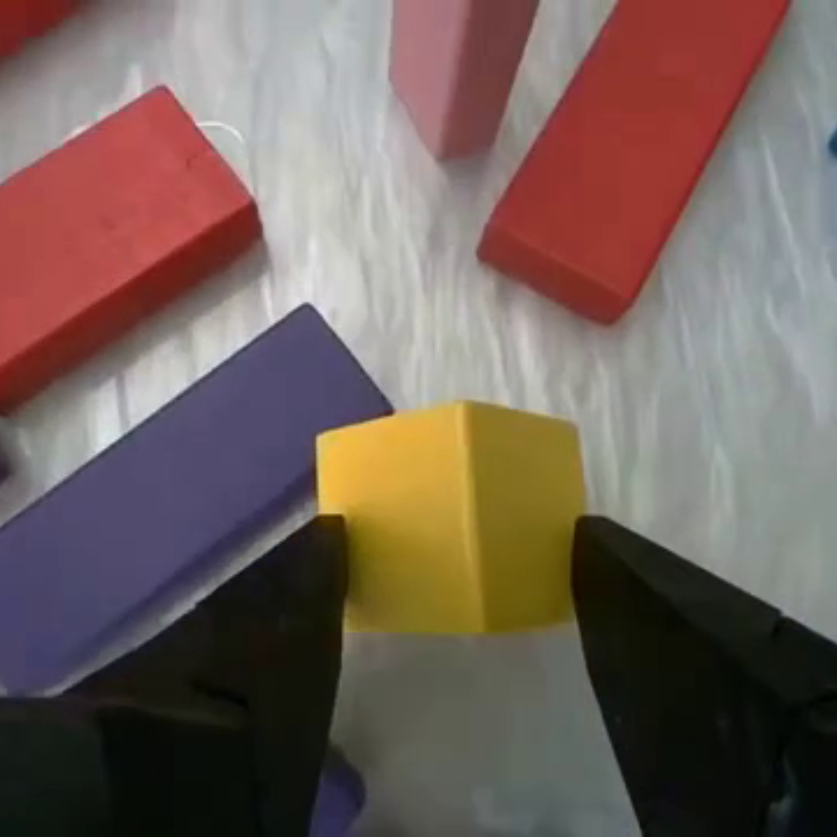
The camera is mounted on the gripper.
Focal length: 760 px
greater camera distance (the yellow block seen at <449, 480>, the red block seen at <601, 189>) = the red block
breadth of the yellow block seen at <449, 480> = 3 centimeters
true distance the yellow block seen at <449, 480> to the red block seen at <601, 189> = 6 centimeters
